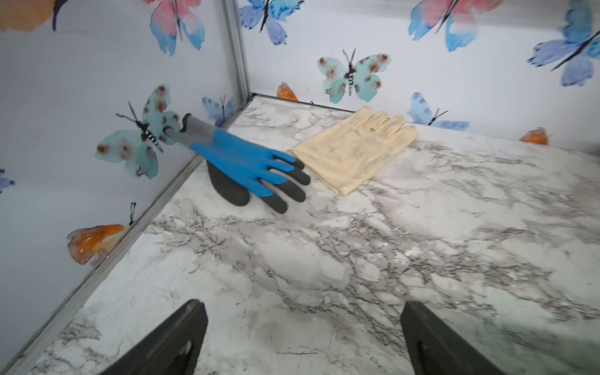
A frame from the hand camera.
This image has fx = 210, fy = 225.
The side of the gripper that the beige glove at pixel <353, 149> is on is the right.
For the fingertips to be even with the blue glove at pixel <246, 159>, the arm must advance 25.1cm.
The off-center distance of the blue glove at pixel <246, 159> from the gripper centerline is 8.7cm to the left.
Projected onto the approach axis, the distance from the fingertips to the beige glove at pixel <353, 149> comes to 30.8cm.
